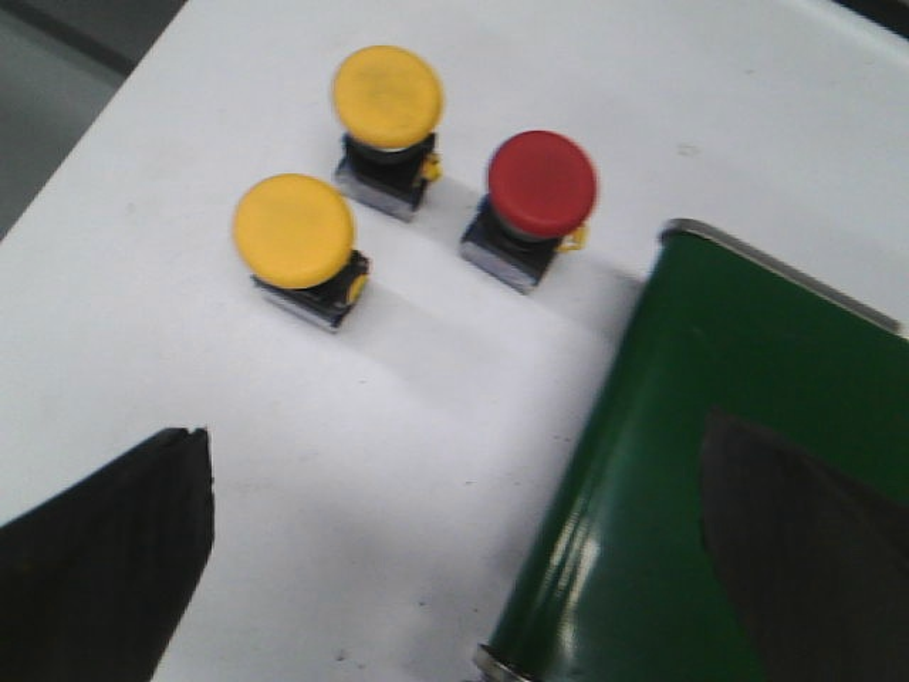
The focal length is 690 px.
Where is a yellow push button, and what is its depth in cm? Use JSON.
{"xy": [387, 88], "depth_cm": 23.6}
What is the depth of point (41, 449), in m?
0.268
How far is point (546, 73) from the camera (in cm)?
32.9
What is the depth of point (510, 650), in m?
0.204
